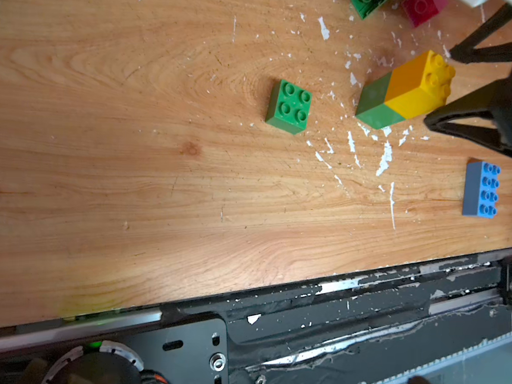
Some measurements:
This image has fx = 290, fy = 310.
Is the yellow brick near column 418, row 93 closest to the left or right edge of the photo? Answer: right
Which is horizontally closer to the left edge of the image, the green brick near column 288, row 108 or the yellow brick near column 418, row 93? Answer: the green brick
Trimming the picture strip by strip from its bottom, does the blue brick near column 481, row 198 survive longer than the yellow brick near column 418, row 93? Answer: no
